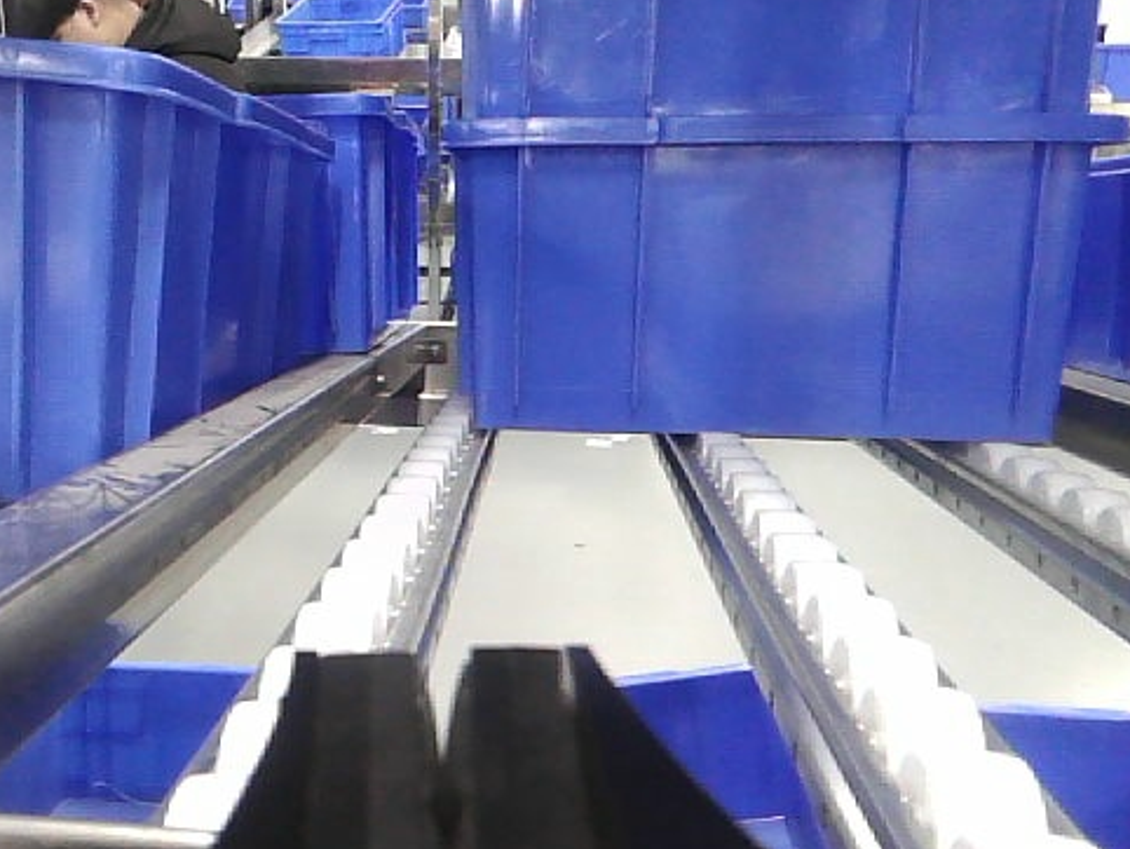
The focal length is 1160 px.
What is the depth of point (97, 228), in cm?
44.2
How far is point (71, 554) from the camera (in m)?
0.33
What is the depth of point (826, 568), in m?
0.40
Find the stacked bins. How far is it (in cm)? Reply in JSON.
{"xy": [774, 172], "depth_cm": 60.5}
